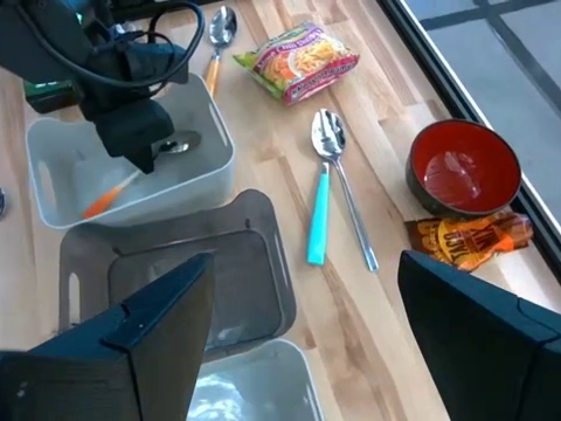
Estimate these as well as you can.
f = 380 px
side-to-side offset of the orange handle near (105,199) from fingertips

0.211 metres to the left

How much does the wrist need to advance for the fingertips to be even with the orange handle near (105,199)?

0.319 metres

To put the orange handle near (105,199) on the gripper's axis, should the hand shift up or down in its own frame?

down

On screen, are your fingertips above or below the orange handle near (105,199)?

below

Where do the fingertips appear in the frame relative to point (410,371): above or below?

above

